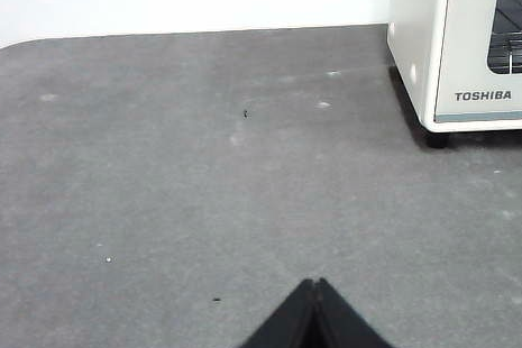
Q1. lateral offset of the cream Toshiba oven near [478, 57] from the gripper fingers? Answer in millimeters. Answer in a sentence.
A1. The side-to-side move that centers the gripper on the cream Toshiba oven near [478, 57] is 117 millimeters right.

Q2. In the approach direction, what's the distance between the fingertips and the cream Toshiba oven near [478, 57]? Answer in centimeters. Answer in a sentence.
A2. The remaining forward travel before the fingers are even with the cream Toshiba oven near [478, 57] is 27.0 centimeters.

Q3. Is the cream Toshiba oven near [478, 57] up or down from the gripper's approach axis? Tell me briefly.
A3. You'd move up.

